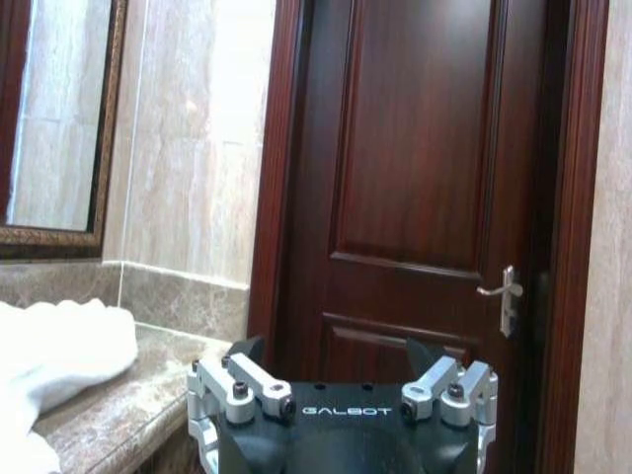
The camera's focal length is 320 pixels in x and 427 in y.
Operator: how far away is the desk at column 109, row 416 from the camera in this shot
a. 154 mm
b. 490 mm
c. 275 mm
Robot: b
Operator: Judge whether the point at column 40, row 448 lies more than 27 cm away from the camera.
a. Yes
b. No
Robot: a
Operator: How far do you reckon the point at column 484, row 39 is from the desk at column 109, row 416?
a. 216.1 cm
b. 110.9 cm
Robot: b
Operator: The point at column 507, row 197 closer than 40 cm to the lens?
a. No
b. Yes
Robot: a
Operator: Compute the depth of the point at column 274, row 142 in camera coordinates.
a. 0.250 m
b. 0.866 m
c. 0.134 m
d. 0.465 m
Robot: b
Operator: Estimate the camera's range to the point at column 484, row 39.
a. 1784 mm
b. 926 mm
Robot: b
